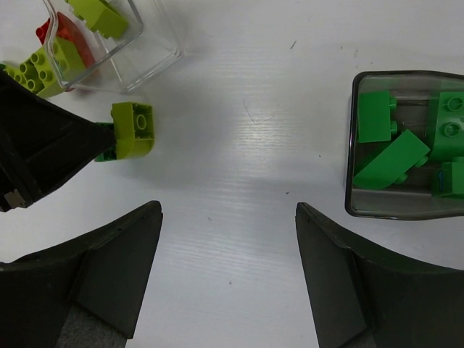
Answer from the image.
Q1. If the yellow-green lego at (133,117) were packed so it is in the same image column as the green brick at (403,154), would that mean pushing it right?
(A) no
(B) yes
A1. B

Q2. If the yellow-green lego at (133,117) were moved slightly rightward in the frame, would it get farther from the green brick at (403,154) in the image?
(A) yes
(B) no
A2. B

